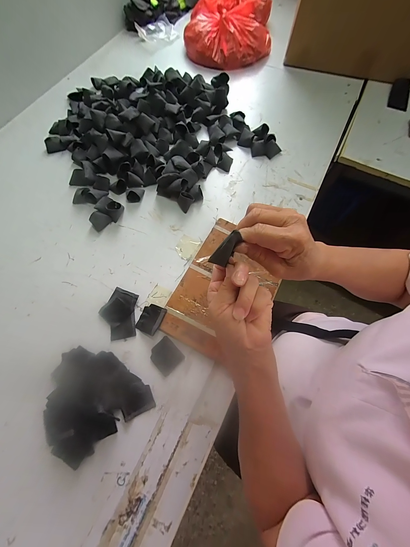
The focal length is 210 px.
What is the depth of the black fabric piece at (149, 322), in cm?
40.6
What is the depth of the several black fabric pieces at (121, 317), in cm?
41.2
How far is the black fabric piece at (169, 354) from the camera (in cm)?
38.7
